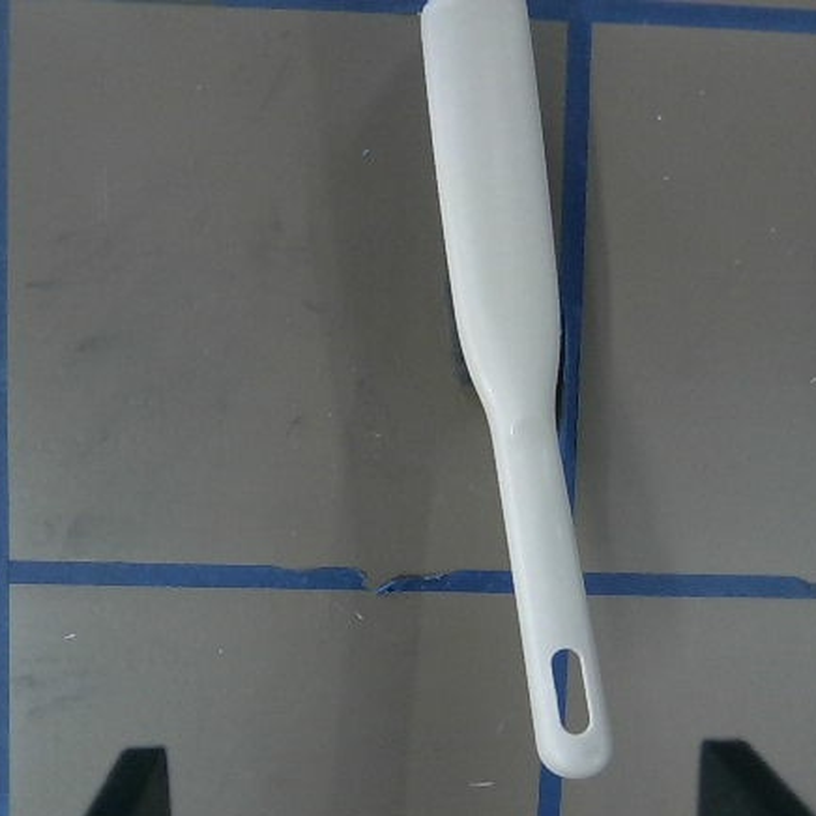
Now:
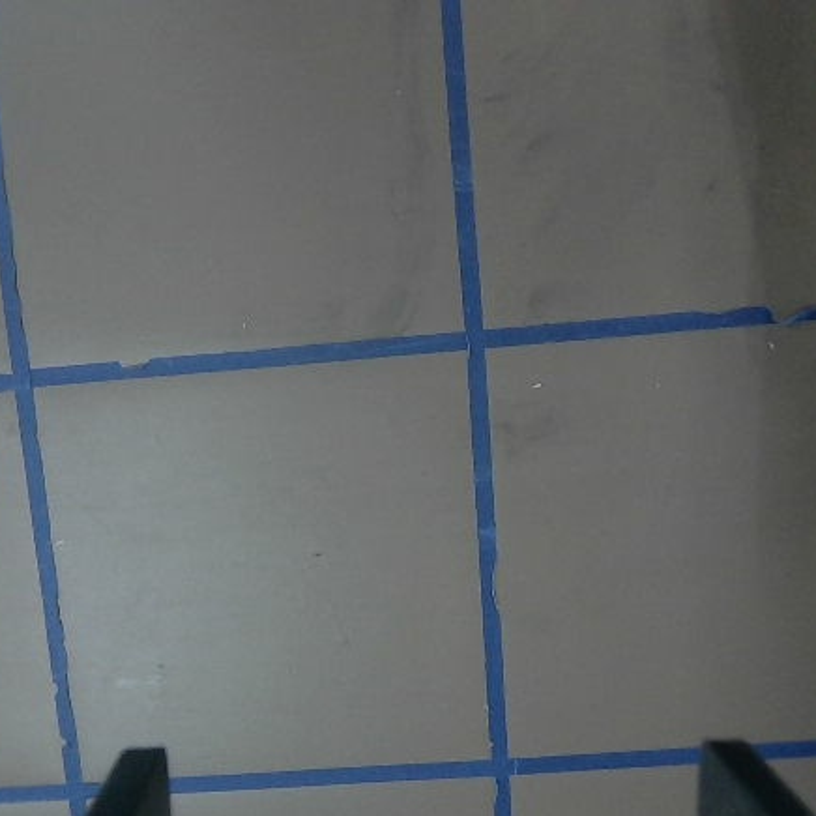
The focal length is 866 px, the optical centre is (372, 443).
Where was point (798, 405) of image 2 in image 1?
[387, 690]
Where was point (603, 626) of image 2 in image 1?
out of view
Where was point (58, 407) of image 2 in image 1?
out of view
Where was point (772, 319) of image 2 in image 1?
[361, 584]
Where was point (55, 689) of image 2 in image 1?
out of view
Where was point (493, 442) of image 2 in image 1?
[12, 699]
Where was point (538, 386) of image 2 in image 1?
[72, 636]
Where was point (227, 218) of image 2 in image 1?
out of view
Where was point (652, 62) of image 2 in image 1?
[235, 266]
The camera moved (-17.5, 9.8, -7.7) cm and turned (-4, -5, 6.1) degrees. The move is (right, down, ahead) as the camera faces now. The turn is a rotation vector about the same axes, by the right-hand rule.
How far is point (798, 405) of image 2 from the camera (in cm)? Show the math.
Match in image 1: (387, 690)
Lens distortion: small
With the camera's turn undone = (387, 690) rotated by (4, 5, -6.1) degrees = (485, 620)
Shift in x = 485 - 798 = -313 px
Pixels from centre = 485 - 372 = 113 px
Depth = (focal length * move right - pixels from centre * move ahead) / shift = (866 * (-17.5) - 113 * (-7.7)) / (-313) = (-15155 - (-870.1)) / (-313) = -14284.9 / (-313) = 45.6 cm
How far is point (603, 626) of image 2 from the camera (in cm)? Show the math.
Match in image 1: out of view, so can't triangulate
Depth by eye ~ 47.8 cm
